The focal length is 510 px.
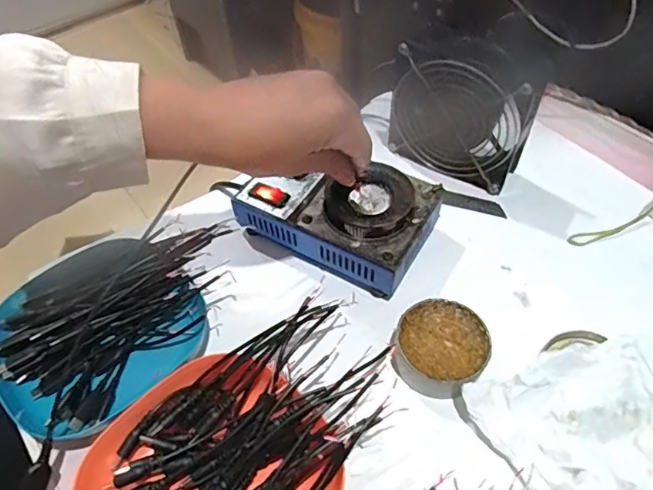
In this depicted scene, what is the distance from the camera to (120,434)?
0.32 meters

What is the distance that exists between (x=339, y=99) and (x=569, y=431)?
0.834 feet

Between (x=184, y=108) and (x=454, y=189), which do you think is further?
(x=454, y=189)

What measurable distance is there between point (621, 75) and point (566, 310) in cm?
28.5

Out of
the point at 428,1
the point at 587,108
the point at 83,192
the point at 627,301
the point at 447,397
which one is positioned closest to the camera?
the point at 83,192

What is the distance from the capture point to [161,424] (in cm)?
32.6

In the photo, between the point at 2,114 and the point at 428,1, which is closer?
the point at 2,114

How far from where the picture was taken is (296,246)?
1.367ft

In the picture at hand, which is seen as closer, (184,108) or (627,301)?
(184,108)

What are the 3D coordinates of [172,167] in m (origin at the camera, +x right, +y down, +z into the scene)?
(-0.306, -0.154, 1.020)

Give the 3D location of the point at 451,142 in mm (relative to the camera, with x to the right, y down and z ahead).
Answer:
(112, -91, 457)

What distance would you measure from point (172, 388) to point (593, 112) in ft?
1.60

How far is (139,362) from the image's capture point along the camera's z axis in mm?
374

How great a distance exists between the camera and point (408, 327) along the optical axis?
0.36 metres

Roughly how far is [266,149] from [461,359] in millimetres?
190

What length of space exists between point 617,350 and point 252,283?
0.27m

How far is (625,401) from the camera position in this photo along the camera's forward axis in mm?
331

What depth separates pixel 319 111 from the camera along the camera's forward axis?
30.4 centimetres

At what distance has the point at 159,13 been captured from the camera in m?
1.78

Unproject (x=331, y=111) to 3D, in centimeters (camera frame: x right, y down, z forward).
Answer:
(0.3, -8.0, 30.7)

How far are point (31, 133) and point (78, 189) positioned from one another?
47 millimetres

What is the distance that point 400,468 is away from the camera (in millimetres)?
326

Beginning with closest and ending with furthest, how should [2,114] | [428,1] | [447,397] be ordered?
1. [2,114]
2. [447,397]
3. [428,1]
